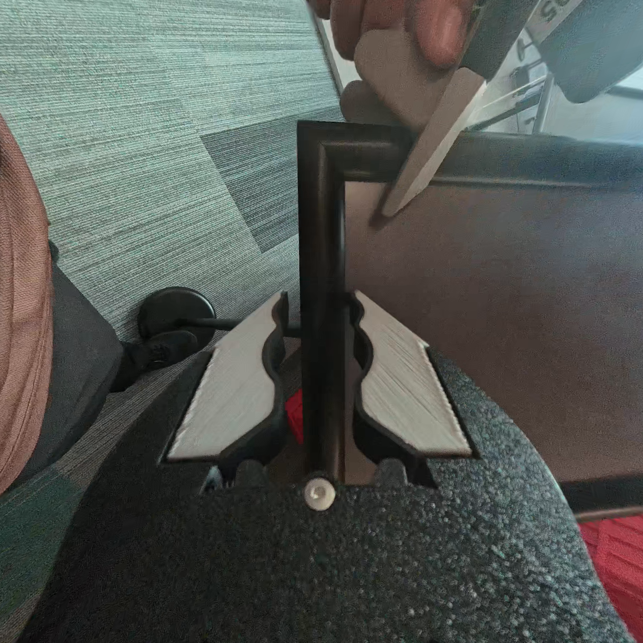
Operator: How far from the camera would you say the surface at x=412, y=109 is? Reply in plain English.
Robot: Depth: 124 mm.
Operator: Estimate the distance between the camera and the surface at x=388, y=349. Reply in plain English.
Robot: It's roughly 95 mm from the lens.
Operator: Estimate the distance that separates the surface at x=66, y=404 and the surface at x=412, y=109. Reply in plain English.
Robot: ~347 mm
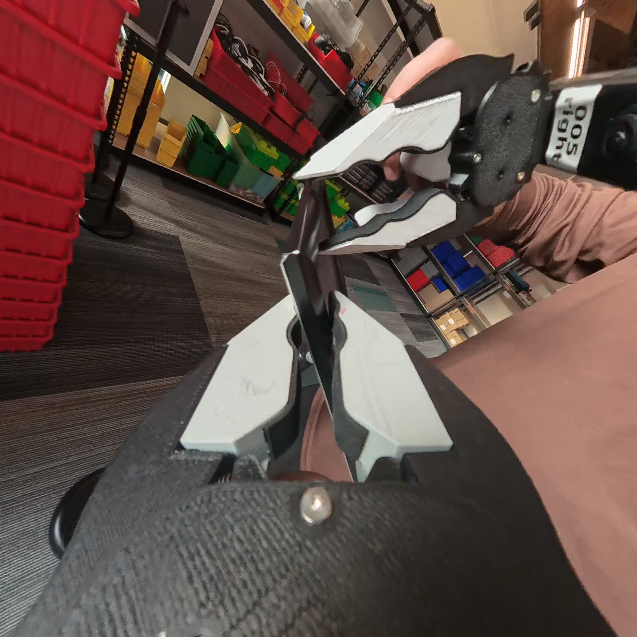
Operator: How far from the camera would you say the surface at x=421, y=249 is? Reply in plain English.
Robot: Depth: 4420 mm.
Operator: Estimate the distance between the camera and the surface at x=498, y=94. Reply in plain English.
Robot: It's roughly 150 mm from the lens.
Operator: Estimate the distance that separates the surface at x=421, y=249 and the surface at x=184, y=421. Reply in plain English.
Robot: ~4830 mm
